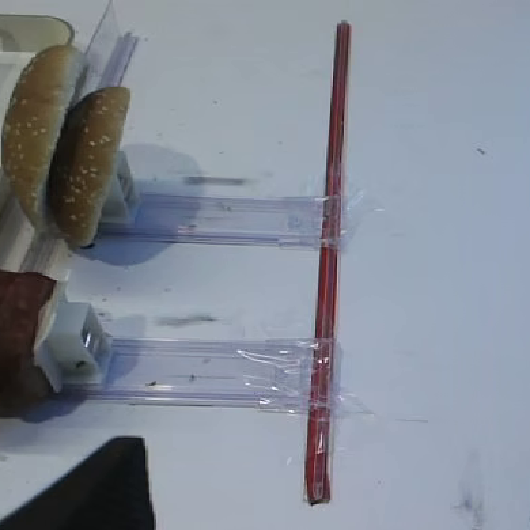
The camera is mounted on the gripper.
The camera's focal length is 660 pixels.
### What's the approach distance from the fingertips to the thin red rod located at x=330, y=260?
27 cm more.

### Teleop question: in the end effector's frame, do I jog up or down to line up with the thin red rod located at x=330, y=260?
Go down.

